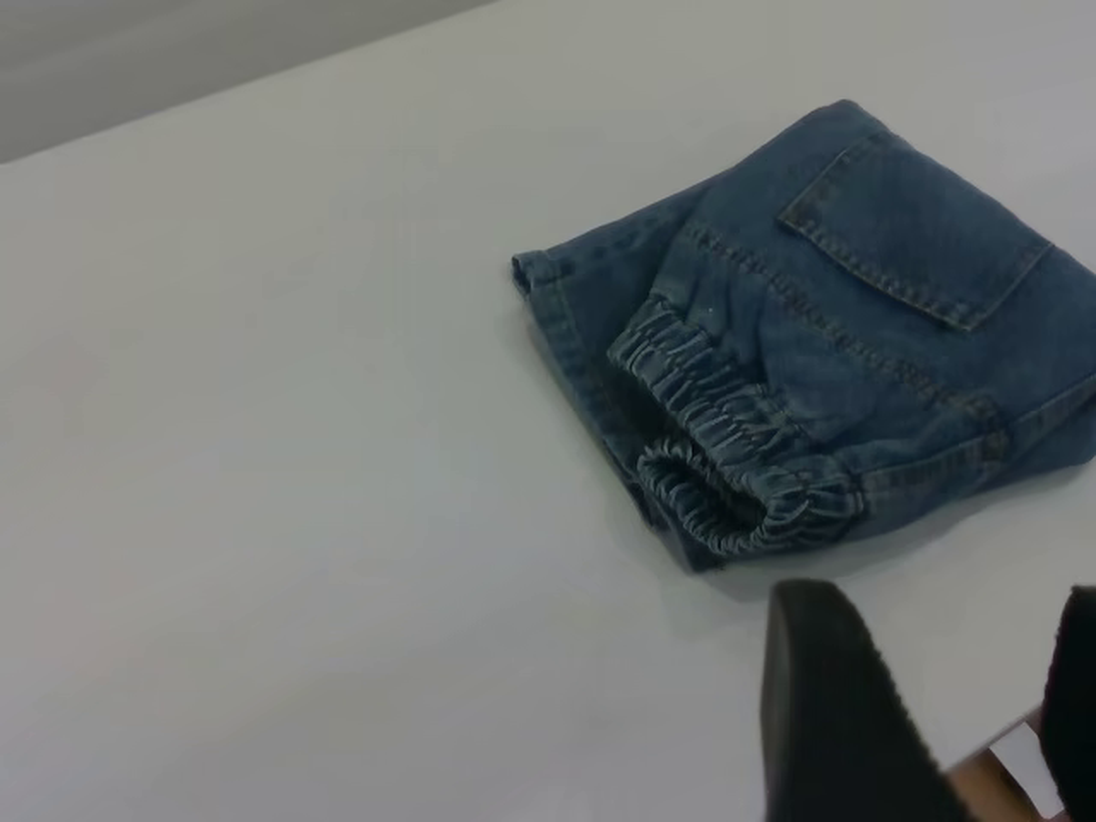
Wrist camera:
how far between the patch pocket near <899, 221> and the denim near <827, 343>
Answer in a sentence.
distance from the patch pocket near <899, 221> to the denim near <827, 343> is roughly 9.8 cm
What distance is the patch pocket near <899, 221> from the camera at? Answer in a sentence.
The camera sees the patch pocket near <899, 221> at a depth of 56.4 cm.
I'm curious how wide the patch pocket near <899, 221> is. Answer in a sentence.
The span of the patch pocket near <899, 221> from edge to edge is 12.2 cm.
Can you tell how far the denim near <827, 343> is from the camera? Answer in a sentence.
The depth of the denim near <827, 343> is 51.6 cm.
